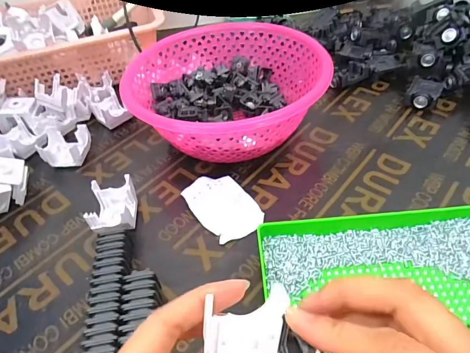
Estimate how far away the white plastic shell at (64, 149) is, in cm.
48.8
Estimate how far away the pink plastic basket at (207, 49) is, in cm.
48.7
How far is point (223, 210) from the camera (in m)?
0.393
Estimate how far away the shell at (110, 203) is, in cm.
40.0
